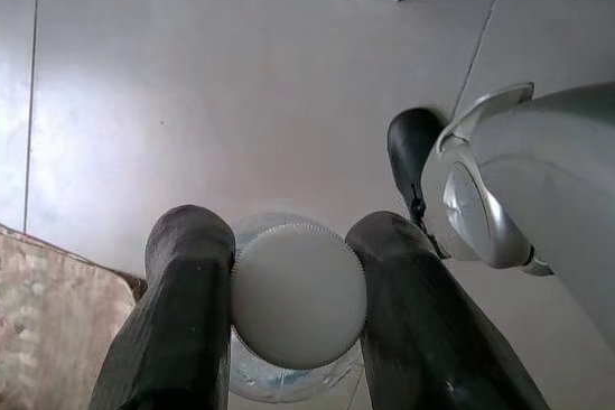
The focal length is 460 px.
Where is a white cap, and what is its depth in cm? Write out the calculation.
Position in the image: (298, 306)
Edge pixels: (299, 223), (299, 369)
Span in pixels = 369 − 223 = 146 px
True span ≈ 2.7 cm
Depth = focal length × true span ÷ span in pixels = 460 × 2.7 ÷ 146 = 8.5 cm
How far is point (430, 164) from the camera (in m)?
0.331
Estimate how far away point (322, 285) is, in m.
0.083
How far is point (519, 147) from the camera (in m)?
0.194
